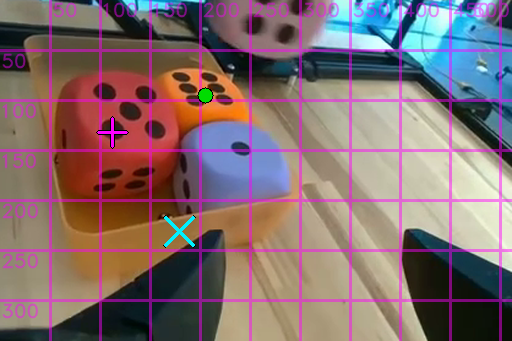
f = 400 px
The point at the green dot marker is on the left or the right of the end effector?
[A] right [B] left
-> [B] left
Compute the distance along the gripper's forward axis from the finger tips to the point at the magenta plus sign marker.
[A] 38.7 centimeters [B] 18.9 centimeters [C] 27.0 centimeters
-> [B] 18.9 centimeters
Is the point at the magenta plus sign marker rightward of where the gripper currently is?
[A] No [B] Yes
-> [A] No
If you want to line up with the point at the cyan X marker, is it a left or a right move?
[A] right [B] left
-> [B] left
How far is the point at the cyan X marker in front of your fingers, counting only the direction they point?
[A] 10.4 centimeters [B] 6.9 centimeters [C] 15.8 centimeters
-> [C] 15.8 centimeters
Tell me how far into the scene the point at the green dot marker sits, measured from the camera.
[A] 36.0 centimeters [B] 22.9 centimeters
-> [A] 36.0 centimeters
